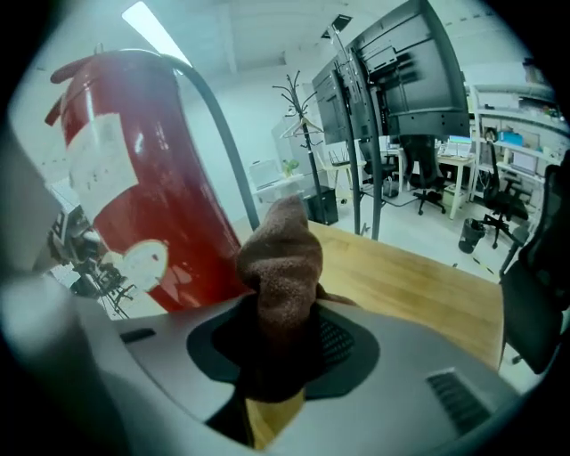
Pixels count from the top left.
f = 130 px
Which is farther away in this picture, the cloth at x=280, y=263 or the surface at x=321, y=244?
The surface at x=321, y=244 lies farther out.
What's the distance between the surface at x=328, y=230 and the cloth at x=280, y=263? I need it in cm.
Estimated: 37.1 centimetres.
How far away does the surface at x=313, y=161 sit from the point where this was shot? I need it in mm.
Around 1196 millimetres.
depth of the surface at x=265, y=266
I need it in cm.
I'd estimate 7.8 centimetres.
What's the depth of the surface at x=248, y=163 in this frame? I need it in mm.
It's roughly 2099 millimetres from the lens.
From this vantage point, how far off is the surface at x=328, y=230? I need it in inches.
16.5 inches from the camera.
